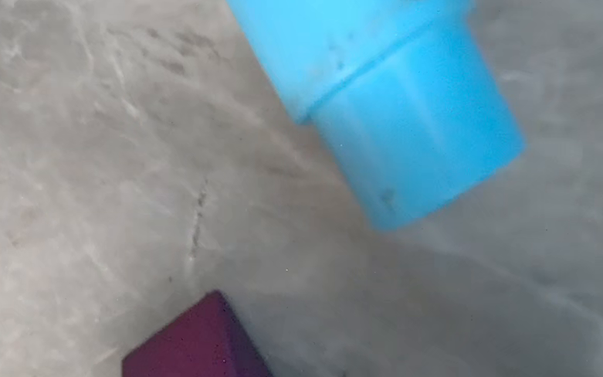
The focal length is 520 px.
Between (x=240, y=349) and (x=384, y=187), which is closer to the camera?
(x=384, y=187)

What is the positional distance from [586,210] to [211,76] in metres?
0.072

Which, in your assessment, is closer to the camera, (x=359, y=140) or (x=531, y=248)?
(x=359, y=140)

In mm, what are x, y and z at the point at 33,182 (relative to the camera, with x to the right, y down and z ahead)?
(-63, -1, 114)

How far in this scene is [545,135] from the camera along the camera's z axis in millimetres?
96

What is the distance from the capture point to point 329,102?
0.253 feet

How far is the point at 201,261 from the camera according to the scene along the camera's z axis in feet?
0.353

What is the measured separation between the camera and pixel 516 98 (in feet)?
0.318

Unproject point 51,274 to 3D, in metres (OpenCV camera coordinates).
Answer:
(-0.059, 0.019, 0.114)

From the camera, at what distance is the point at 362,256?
0.102 metres

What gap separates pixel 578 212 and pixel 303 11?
0.190ft

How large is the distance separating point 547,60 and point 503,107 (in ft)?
0.078

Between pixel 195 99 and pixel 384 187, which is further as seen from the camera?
pixel 195 99

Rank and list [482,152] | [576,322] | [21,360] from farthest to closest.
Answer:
[21,360], [576,322], [482,152]

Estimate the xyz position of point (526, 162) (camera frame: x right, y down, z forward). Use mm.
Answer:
(38, -4, 97)

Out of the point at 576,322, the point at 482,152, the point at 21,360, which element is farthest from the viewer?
the point at 21,360

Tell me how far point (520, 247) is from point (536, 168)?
0.013m

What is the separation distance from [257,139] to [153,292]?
0.127 feet

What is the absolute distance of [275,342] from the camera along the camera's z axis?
105 mm

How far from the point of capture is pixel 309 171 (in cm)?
10.3

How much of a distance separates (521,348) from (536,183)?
0.090ft

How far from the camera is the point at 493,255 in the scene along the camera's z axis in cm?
9.8

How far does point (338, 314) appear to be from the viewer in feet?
0.338
